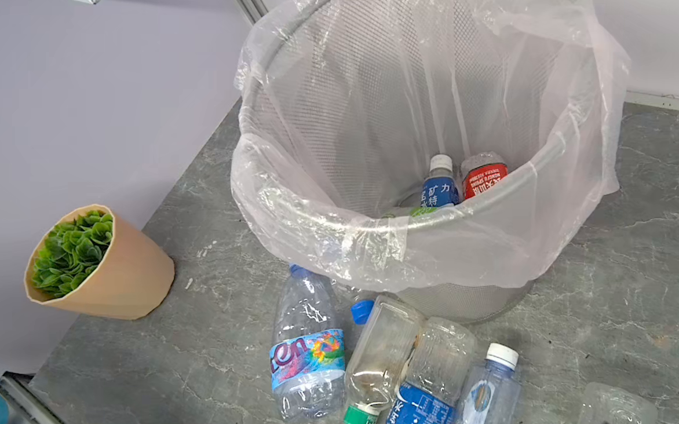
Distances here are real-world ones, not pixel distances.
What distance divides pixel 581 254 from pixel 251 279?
466 mm

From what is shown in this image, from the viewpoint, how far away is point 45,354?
75.5 cm

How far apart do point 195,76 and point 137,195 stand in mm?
234

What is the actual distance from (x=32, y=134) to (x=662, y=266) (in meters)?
0.862

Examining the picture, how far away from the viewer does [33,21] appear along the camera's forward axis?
25.81 inches

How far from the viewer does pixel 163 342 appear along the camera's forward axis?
63.2 centimetres

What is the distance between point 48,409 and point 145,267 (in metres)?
0.246

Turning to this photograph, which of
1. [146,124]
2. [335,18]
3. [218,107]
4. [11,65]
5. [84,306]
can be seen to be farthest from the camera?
[218,107]

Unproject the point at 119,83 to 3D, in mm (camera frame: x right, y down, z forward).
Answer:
(-342, -192, 748)

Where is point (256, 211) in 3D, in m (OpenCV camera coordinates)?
(-0.053, 0.001, 0.289)

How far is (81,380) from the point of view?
0.660 meters

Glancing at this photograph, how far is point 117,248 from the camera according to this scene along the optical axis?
58.9 centimetres

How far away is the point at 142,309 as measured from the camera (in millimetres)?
653

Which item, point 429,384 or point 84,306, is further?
point 84,306

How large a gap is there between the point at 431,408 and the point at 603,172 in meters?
0.268

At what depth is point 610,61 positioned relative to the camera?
0.213 m

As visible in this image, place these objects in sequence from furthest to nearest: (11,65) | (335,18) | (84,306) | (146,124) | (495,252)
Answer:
1. (146,124)
2. (11,65)
3. (84,306)
4. (335,18)
5. (495,252)

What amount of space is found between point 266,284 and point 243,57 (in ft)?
1.059

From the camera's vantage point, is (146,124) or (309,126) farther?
(146,124)

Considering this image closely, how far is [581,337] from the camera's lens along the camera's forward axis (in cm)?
38.3

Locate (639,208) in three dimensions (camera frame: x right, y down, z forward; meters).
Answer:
(0.373, -0.006, 0.418)

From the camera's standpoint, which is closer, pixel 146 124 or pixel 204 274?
pixel 204 274

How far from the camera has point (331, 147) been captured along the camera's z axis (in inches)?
16.51
